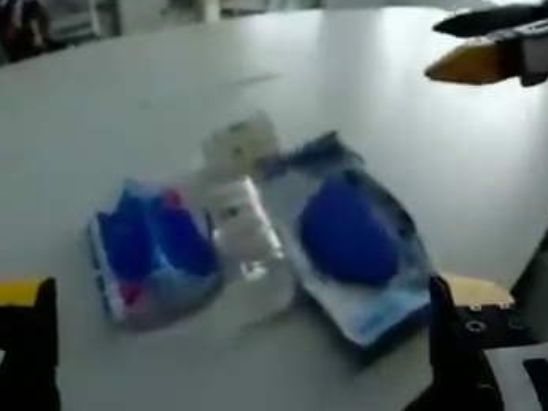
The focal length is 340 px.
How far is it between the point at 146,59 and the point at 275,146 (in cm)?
57.4

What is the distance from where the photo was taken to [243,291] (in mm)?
266

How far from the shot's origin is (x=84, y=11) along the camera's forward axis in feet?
7.441

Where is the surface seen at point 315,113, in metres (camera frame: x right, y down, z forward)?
(0.069, -0.148, 0.530)

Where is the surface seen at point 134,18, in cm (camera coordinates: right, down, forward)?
(-130.3, -171.9, 259.3)

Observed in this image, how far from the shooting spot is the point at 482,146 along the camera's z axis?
1.521ft

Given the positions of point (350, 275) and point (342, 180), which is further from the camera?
point (342, 180)

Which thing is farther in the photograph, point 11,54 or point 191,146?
point 11,54

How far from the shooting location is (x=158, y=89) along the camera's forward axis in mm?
592

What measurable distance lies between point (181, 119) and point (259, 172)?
9.09 inches

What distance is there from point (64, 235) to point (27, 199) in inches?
3.86

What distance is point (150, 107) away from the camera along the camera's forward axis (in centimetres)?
53.7

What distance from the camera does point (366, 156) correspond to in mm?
439

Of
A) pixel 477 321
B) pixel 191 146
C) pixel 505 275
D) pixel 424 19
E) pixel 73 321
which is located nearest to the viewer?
pixel 477 321

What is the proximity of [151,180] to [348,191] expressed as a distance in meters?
0.229

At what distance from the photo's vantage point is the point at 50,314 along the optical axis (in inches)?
3.14

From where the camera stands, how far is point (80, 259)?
0.948 feet

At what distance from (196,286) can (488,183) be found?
38.8 cm

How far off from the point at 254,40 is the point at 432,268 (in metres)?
0.809

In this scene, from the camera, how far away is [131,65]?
2.333 ft

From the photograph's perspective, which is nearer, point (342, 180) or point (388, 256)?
point (388, 256)

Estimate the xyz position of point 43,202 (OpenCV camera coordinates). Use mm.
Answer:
(-277, 8, 341)

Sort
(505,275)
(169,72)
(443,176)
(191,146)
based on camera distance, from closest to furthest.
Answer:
(505,275), (443,176), (191,146), (169,72)
